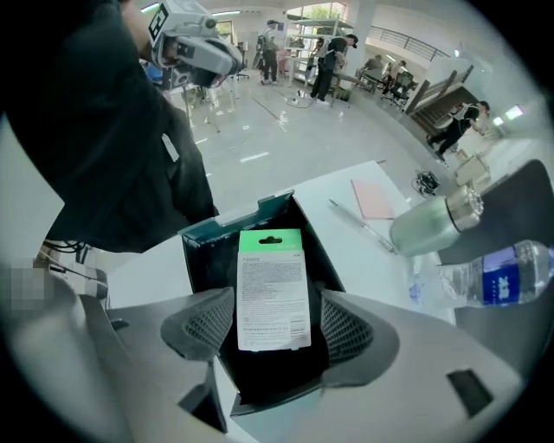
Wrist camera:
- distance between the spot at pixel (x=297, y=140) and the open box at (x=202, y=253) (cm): 162.0
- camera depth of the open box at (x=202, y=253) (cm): 14.4
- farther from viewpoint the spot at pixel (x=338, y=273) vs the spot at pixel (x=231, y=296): spot at pixel (x=338, y=273)
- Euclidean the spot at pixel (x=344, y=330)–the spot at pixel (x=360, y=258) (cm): 12.4
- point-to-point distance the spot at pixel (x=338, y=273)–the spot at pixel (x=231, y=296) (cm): 13.1
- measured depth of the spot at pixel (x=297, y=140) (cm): 135.8
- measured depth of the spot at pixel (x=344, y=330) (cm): 6.5
